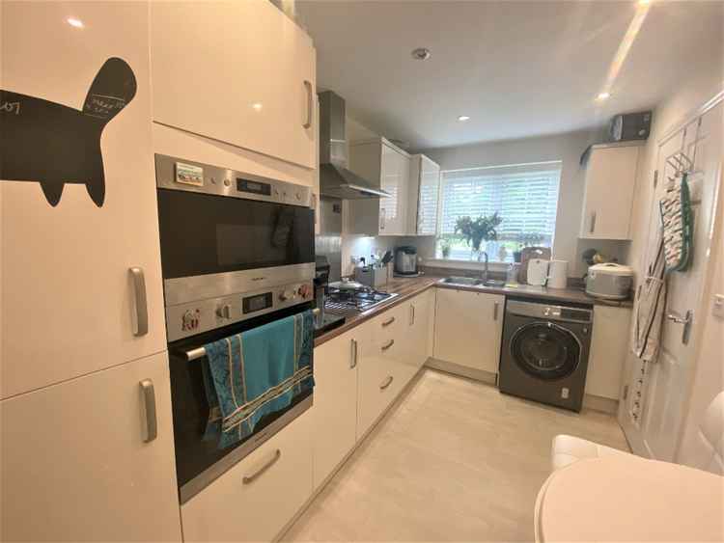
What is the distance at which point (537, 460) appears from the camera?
189 cm

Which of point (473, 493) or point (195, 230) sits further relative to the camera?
point (473, 493)

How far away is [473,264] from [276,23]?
297 centimetres

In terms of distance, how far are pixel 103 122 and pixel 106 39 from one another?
17cm

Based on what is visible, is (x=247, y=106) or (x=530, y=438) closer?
(x=247, y=106)

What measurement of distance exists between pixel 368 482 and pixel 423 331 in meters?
1.39

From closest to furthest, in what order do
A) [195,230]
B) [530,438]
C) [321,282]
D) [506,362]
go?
[195,230]
[321,282]
[530,438]
[506,362]

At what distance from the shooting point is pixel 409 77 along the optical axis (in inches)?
73.5

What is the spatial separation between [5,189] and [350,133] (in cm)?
250

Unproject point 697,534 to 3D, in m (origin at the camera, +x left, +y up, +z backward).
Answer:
(-0.72, -0.57, -0.65)

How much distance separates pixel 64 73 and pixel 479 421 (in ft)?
8.85

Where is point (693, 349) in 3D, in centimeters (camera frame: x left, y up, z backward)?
(-152, -36, -138)

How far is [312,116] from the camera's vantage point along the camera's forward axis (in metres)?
1.22

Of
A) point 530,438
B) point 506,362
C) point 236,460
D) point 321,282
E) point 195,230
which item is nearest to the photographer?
point 195,230

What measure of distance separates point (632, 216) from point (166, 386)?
126 inches

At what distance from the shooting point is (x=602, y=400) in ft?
7.93

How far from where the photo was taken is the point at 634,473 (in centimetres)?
81

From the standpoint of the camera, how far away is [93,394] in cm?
66

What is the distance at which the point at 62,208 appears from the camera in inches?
23.0

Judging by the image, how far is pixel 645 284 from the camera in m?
1.84

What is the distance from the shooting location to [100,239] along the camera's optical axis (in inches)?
25.3

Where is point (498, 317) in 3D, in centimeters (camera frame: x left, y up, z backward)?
(-121, -41, -266)

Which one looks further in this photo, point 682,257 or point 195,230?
point 682,257
